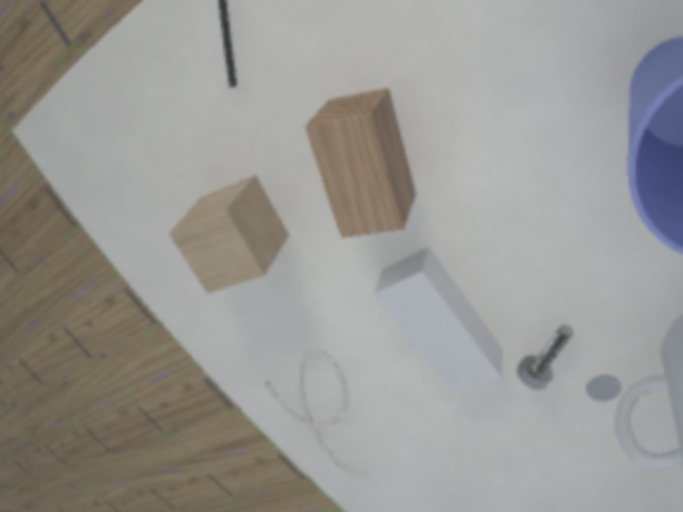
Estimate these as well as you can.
How far does the camera sit from the bolt @ (539, 363), in centimetres? A rough figure will do.
39 cm
Using depth, how far is the block @ (364, 162) from the point at (624, 306), in centimetres? A rough figure will do.
19 cm
dist the bolt @ (539, 363) to the point at (98, 306), in centimetres? A rough figure will do.
139 cm
depth from camera for the point at (658, 430)
Measure in centimetres. A rough figure will do.
41 cm
For the log: distance between the point at (658, 430) and the point at (124, 43), in centimetres? A rough figure will do.
45 cm
Which is at less depth: the point at (98, 306) or the block @ (364, 162)?
the block @ (364, 162)
Which object, the point at (43, 347) or the point at (124, 43), has more distance to the camera?
the point at (43, 347)
